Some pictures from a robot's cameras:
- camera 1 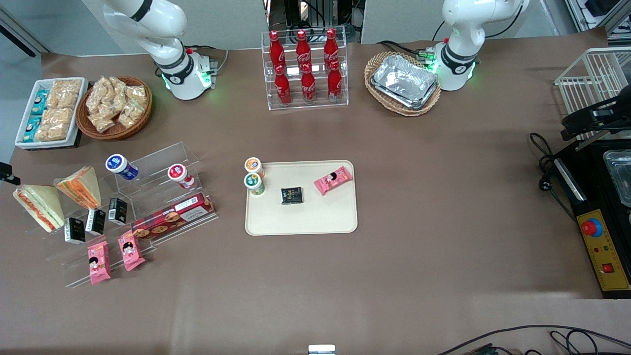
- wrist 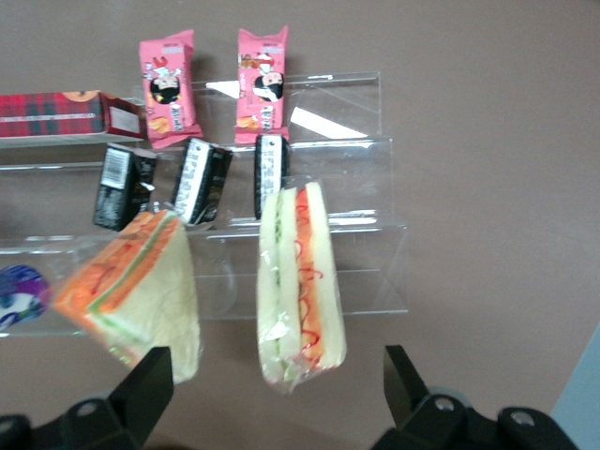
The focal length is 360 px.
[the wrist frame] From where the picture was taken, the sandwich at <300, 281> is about 23.8 cm away.
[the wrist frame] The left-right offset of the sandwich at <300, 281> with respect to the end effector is 0.7 cm right.
